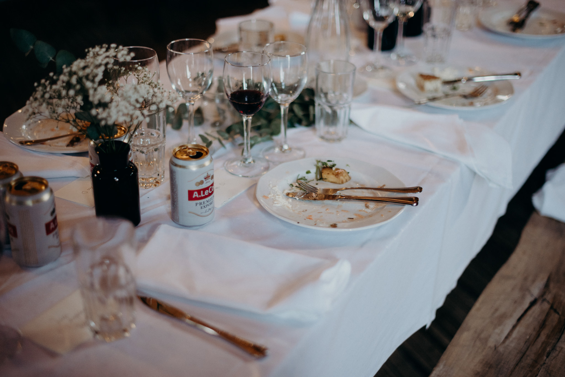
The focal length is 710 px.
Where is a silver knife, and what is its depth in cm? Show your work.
Position in the image: (348, 198)
Edges: (286, 194), (417, 201)
Size in the image = sqrt((417 - 286)**2 + (201 - 194)**2) = 131 px
True size ~ 19.8 cm
Depth = focal length * true size / size in the image = 710 * 19.8 / 131 = 107.3 cm
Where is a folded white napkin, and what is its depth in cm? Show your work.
Position in the image: (239, 273)
Edges: (138, 256), (341, 290)
Size in the image = sqrt((341 - 138)**2 + (290 - 256)**2) = 206 px
True size ~ 26.9 cm
Depth = focal length * true size / size in the image = 710 * 26.9 / 206 = 92.7 cm
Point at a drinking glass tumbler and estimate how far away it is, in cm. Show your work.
Position in the image: (107, 275)
Edges: (101, 217), (112, 340)
Size in the image = sqrt((112 - 101)**2 + (340 - 217)**2) = 123 px
True size ~ 14.9 cm
Depth = focal length * true size / size in the image = 710 * 14.9 / 123 = 86.0 cm
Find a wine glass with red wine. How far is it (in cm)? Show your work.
Position in the image: (247, 103)
Edges: (247, 51), (247, 176)
Size in the image = 176 - 51 = 125 px
True size ~ 20.0 cm
Depth = focal length * true size / size in the image = 710 * 20.0 / 125 = 113.6 cm
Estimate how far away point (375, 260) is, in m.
1.000
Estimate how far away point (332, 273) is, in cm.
90.8
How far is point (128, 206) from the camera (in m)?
1.029
